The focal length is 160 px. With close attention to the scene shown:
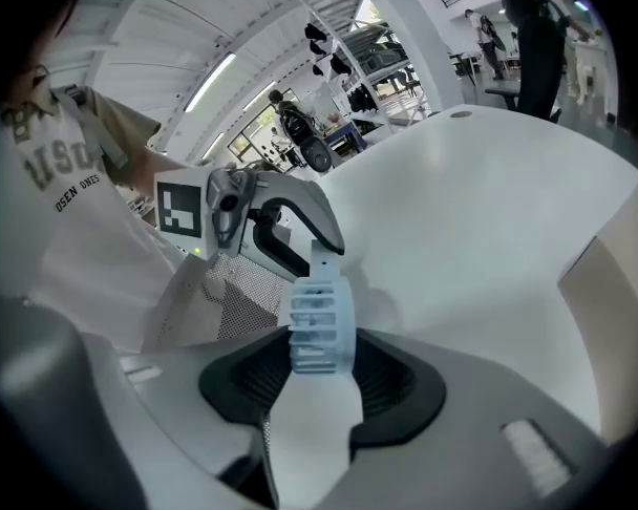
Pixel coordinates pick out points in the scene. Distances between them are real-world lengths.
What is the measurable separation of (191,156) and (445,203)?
620.3 centimetres

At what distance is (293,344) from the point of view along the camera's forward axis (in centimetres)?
8.2

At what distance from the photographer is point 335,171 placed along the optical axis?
401 millimetres

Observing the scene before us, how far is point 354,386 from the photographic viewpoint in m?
0.111

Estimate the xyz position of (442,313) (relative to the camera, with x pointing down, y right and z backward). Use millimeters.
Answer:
(49, 101, -106)

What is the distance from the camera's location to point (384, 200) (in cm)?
22.4

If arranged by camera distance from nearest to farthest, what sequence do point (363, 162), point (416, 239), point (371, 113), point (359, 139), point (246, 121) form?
point (416, 239) < point (363, 162) < point (371, 113) < point (359, 139) < point (246, 121)

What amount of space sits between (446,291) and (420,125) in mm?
447

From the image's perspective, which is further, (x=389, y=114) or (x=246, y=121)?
(x=246, y=121)

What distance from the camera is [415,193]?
0.636ft

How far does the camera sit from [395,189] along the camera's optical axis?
0.733ft

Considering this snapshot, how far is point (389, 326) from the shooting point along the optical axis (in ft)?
0.418

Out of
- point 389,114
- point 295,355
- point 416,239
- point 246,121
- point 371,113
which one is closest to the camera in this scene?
point 295,355

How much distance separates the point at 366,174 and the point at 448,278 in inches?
10.38

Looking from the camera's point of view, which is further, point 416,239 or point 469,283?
point 416,239

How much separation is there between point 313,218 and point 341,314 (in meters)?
0.078

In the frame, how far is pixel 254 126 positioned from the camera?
427.5 centimetres

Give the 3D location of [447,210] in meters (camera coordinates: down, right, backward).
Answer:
(-0.052, 0.151, -0.150)

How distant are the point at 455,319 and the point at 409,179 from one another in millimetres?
212

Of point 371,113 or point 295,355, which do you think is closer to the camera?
point 295,355

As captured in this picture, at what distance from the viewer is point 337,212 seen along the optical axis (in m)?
0.281

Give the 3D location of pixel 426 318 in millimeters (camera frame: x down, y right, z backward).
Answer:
(54, 90, -112)
